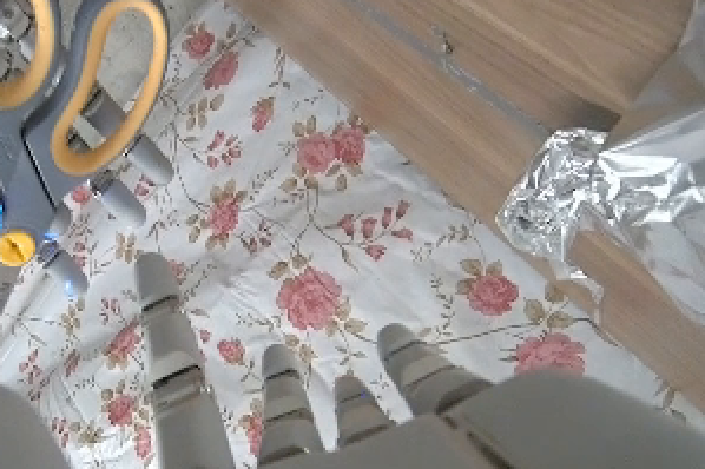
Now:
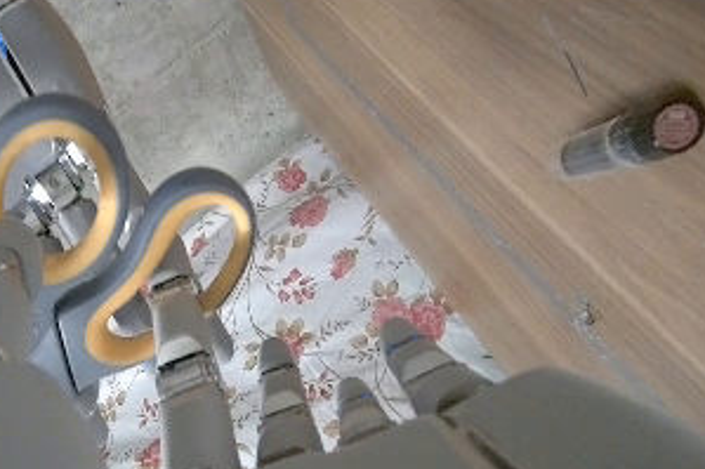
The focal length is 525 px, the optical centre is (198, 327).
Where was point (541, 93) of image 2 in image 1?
out of view
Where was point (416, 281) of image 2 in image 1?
[332, 110]
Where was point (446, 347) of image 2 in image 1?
[370, 167]
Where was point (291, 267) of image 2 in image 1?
[214, 131]
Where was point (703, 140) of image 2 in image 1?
out of view
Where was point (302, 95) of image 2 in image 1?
out of view
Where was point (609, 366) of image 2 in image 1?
[479, 98]
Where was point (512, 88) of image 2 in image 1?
out of view
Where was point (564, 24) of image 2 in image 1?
out of view
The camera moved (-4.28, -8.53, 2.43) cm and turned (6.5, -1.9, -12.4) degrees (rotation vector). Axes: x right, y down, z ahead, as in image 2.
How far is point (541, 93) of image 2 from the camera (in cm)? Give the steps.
Same point in image 1: out of view, so can't triangulate
Depth by eye ≈ 26.1 cm
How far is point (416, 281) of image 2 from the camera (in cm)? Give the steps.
Same point in image 1: (332, 110)
Lens distortion: small, but non-square pixels can throw off triangulation
Depth by eye ≈ 72.2 cm
